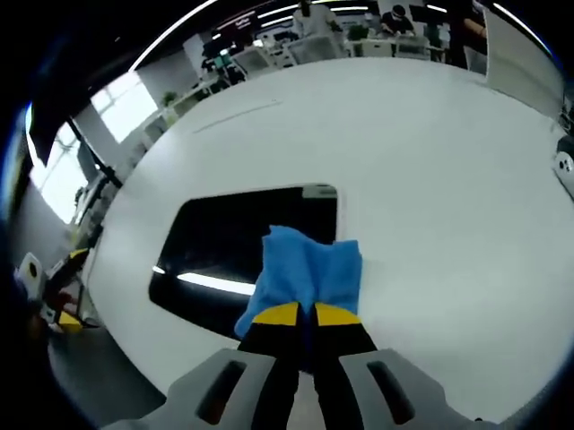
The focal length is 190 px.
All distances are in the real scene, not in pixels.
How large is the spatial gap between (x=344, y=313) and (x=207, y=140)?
1.491ft

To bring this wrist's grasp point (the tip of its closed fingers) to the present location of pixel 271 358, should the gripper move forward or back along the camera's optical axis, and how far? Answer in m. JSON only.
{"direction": "back", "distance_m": 0.071}

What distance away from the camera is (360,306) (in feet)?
0.40

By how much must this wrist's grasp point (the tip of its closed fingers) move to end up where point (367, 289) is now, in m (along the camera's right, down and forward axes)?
(0.042, -0.002, 0.001)

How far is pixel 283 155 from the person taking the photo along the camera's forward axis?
0.826 feet

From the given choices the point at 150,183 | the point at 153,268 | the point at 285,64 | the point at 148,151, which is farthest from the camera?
the point at 285,64

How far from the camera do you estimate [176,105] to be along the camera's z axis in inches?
103.66

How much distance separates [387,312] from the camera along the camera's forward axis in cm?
11.4

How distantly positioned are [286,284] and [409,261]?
0.10 metres

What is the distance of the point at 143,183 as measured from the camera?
0.41m

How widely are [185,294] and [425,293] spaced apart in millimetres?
222

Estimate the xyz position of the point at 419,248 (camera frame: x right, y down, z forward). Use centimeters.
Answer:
(10.1, 2.4, 13.2)

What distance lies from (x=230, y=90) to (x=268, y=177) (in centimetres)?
84.9

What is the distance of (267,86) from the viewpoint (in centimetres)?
55.5

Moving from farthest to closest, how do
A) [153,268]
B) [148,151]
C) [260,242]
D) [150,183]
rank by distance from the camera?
[148,151] → [150,183] → [153,268] → [260,242]

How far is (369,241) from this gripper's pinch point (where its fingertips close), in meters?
0.07

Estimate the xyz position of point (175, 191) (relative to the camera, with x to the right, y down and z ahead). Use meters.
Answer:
(-0.228, -0.053, 0.299)

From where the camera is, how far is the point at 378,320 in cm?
11.3

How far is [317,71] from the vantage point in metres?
0.55

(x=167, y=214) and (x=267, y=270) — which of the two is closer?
(x=267, y=270)

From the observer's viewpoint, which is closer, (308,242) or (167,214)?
(308,242)

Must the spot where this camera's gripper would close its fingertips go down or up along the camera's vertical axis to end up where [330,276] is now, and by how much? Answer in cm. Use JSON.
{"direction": "up", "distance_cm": 2.0}

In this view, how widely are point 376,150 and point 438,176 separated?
8.3 cm

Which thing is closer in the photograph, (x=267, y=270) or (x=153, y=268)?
(x=267, y=270)

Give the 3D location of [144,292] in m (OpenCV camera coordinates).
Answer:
(-0.214, 0.103, 0.186)

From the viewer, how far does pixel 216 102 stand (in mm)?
675

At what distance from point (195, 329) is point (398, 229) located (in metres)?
0.21
